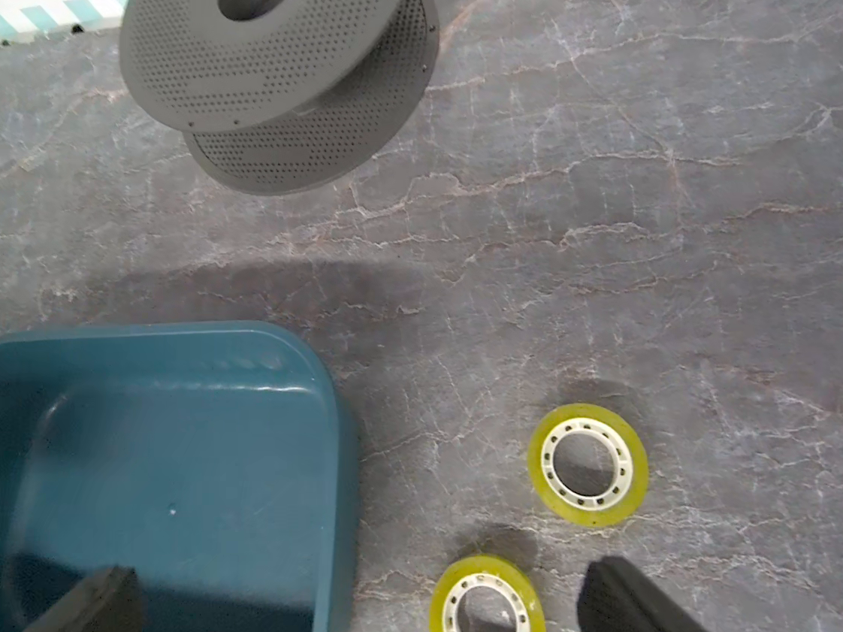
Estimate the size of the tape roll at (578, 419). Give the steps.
True span ≈ 4.7 cm
Opposite edges: (562, 517), (614, 413)
Apparent span = √((614 - 562)² + (517 - 413)²) = 116 px
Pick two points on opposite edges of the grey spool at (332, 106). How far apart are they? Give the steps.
True span ≈ 17.0 cm
Opposite edges: (223, 183), (437, 33)
Apparent span = √((437 - 223)² + (183 - 33)²) = 261 px
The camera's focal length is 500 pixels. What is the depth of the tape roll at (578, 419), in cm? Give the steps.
Distance from the camera = focal length × true span / apparent span = 500 × 4.7 / 116 = 20.3 cm
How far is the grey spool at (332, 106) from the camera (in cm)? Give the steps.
Distance from the camera = focal length × true span / apparent span = 500 × 17.0 / 261 = 32.6 cm
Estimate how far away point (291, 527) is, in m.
0.26
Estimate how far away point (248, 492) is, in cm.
27.3
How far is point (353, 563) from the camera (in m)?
0.24
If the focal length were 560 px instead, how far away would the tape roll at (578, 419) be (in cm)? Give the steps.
Distance from the camera = focal length × true span / apparent span = 560 × 4.7 / 116 = 22.7 cm
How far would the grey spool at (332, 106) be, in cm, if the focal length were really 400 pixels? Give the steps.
Distance from the camera = focal length × true span / apparent span = 400 × 17.0 / 261 = 26.1 cm
